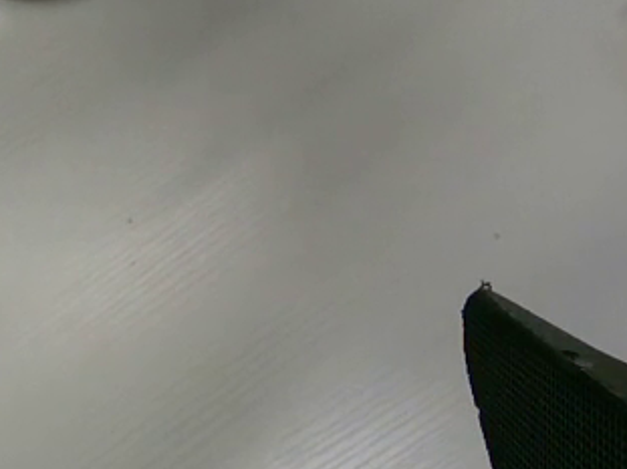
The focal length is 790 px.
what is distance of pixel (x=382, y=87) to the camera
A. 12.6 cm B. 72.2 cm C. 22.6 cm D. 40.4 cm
D
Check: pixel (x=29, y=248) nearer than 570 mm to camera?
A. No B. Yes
B
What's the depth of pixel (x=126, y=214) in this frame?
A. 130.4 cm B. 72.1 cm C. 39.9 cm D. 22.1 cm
C
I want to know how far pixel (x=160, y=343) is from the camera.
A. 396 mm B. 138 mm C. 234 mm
A
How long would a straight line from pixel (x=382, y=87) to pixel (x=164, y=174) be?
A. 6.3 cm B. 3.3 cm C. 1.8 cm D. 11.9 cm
D
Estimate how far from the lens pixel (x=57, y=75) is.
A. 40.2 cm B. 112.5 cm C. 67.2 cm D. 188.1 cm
A
